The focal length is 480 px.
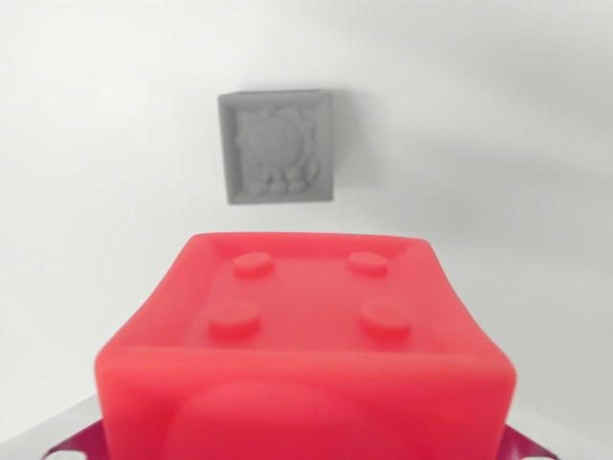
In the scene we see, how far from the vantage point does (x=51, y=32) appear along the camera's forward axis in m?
0.273

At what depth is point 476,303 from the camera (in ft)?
1.040

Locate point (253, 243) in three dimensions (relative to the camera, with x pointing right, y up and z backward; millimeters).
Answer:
(-12, -3, -99)

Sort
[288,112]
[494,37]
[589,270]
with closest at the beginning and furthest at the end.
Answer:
[288,112] < [494,37] < [589,270]

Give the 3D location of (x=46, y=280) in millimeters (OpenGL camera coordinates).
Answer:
(-173, -32, -317)

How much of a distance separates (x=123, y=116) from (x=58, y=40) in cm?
5.2

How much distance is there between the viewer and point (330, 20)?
270 mm

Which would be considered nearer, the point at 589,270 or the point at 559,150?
the point at 559,150

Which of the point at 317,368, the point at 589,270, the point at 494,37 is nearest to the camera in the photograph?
the point at 317,368

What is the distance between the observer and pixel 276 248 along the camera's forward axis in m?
0.099

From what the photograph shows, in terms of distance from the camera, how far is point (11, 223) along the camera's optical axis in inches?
12.06

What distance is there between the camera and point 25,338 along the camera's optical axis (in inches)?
12.96

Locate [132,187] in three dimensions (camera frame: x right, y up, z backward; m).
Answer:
(-0.111, 0.027, -0.298)

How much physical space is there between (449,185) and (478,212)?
0.083 feet

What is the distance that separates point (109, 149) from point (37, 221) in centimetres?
6.8

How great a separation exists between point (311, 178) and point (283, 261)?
0.152 meters

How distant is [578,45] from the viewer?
271 millimetres

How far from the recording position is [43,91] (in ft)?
0.927

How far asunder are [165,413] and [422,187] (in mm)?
248

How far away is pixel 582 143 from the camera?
0.287 metres

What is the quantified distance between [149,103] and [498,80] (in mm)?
201

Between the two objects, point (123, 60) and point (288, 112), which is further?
point (123, 60)
